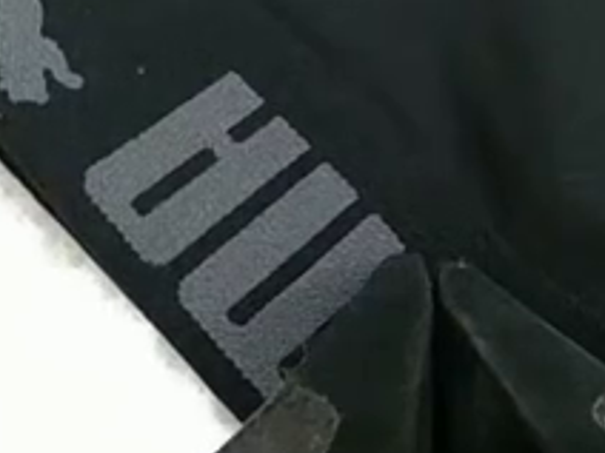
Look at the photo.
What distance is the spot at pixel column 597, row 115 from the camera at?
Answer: Somewhere near 13 centimeters.
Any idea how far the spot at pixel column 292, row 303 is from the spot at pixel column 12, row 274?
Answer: Approximately 4 centimeters.
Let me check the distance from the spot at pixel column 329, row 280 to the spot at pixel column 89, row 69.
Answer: I get 4 centimeters.
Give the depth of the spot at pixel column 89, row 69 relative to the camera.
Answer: Estimated at 12 centimeters.
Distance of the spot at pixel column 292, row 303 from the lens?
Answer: Roughly 12 centimeters from the viewpoint.
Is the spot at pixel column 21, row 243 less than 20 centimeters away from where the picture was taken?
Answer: yes
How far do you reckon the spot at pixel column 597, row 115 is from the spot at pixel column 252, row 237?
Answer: That's roughly 5 centimeters.
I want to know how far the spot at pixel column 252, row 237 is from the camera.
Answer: 12 centimeters, roughly.
